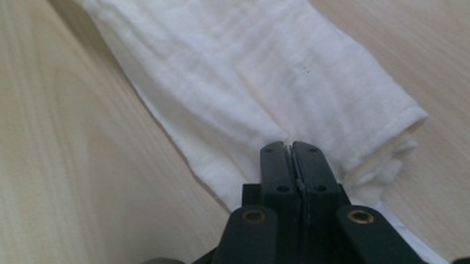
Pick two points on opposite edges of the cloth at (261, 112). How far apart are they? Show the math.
Physical size ≈ 8.1 cm
Edges: (196, 174), (346, 34)
Size in the image = √((346 − 196)² + (174 − 34)²) = 205 px
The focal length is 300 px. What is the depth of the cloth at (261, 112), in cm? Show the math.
Distance = focal length × physical size / size in the image = 300 × 8.1 / 205 = 11.9 cm
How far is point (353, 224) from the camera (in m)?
0.07
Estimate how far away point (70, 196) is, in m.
0.12
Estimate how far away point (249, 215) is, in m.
0.07
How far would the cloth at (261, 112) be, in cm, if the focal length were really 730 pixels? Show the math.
Distance = focal length × physical size / size in the image = 730 × 8.1 / 205 = 28.8 cm
